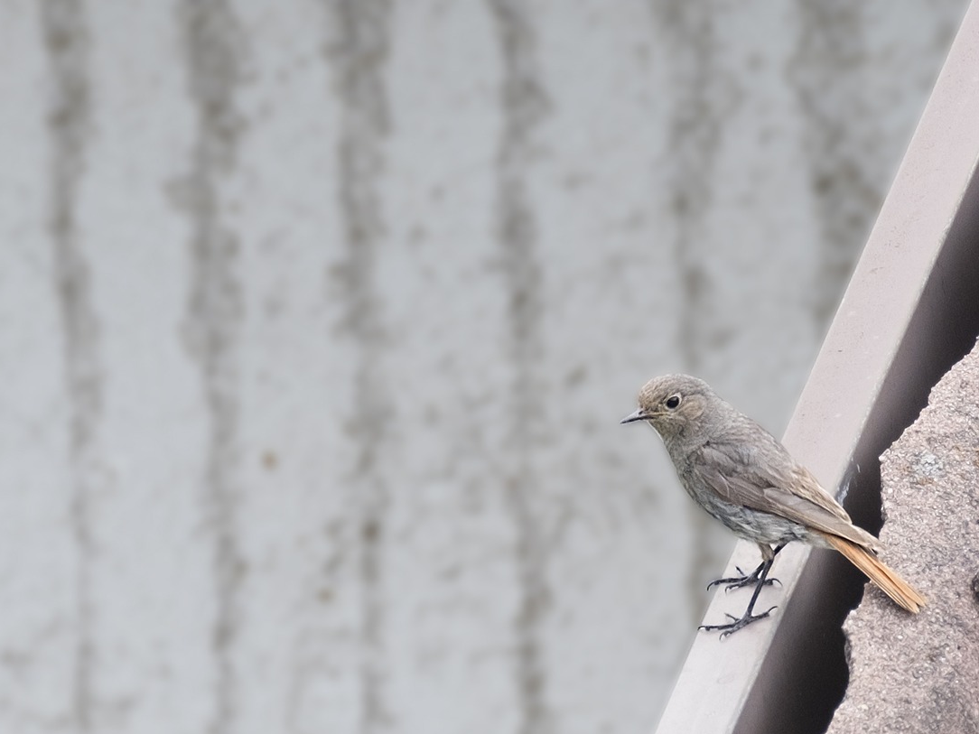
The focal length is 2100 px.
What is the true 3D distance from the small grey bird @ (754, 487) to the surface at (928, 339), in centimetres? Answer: 10.3 centimetres.
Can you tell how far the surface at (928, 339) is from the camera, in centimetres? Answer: 81.6 centimetres.
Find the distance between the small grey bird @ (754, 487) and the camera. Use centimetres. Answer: 77.5 centimetres.
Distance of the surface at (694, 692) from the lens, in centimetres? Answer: 74.4 centimetres.
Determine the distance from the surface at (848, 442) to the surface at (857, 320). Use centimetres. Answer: 4.9 centimetres.
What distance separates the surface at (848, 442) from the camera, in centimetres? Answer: 79.0 centimetres.
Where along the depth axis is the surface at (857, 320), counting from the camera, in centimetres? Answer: 80.2 centimetres.
